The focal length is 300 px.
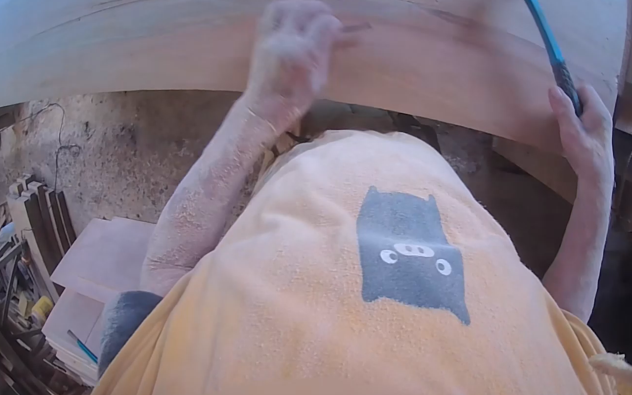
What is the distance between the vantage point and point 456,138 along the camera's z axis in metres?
1.271

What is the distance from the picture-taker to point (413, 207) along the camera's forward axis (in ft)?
0.738

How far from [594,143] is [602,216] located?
8.8 centimetres

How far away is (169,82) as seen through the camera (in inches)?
13.95

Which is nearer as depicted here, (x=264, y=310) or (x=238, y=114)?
(x=264, y=310)

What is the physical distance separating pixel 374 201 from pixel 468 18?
0.867ft

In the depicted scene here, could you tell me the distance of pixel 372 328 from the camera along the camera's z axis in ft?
0.479

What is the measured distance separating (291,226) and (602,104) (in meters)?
0.377

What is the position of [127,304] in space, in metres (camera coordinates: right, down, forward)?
(-0.160, 0.086, 0.204)

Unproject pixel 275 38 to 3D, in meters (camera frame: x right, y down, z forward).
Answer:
(-0.044, -0.159, 0.270)

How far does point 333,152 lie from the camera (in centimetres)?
28.3

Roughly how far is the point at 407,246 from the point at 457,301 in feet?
0.161

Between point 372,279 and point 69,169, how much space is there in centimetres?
209.5

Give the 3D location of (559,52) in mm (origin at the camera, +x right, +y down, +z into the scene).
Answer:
(281, -180, 238)

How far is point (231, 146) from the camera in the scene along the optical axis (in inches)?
12.31

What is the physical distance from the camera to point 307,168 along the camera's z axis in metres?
0.269

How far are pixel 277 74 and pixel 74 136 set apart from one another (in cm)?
181.6

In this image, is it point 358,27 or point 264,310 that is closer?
point 264,310

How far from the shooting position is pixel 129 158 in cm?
138.1

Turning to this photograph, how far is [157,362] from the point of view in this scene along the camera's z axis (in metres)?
0.139
